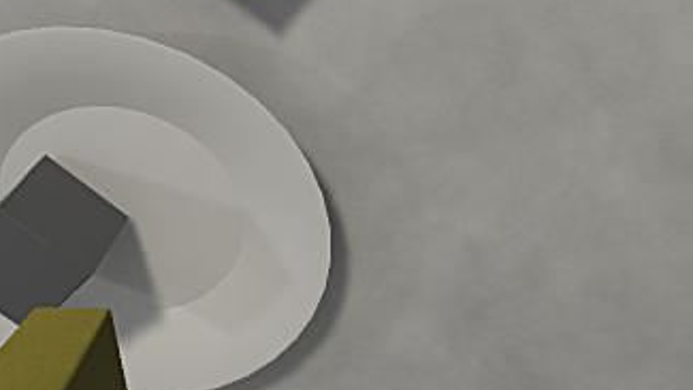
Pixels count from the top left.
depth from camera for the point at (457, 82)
Maybe 372 millimetres.
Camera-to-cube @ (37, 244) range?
The camera is 377 millimetres from the cube @ (37, 244).
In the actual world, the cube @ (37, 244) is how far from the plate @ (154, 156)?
That's roughly 60 millimetres.
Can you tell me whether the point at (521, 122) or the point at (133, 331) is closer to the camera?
The point at (521, 122), I think.
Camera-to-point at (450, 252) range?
Estimated at 419 millimetres.
